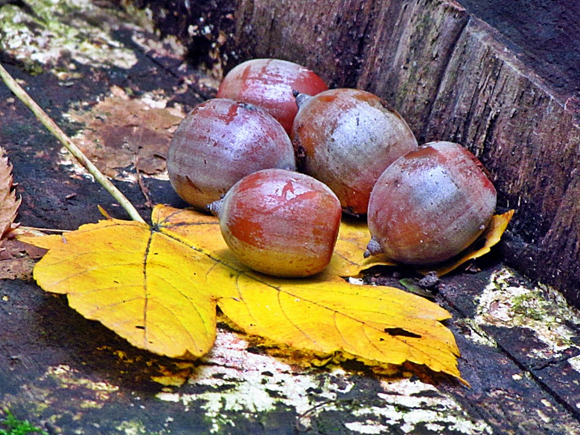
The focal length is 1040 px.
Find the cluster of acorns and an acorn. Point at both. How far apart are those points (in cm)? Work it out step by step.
Cluster of acorns: pixel (329, 177), depth: about 18.1 cm
Acorn: pixel (429, 205), depth: about 16.6 cm
Difference across the image: about 1.6 cm
Depth difference = 18.1 - 16.6 = 1.5 cm
Total distance = sqrt(difference across the image^2 + depth difference^2) = sqrt(1.6^2 + 1.5^2) = 2.2 cm
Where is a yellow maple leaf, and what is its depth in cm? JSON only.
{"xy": [206, 275], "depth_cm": 15.6}
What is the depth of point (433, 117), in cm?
18.8
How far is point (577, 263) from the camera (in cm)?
16.4
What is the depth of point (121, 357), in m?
0.141
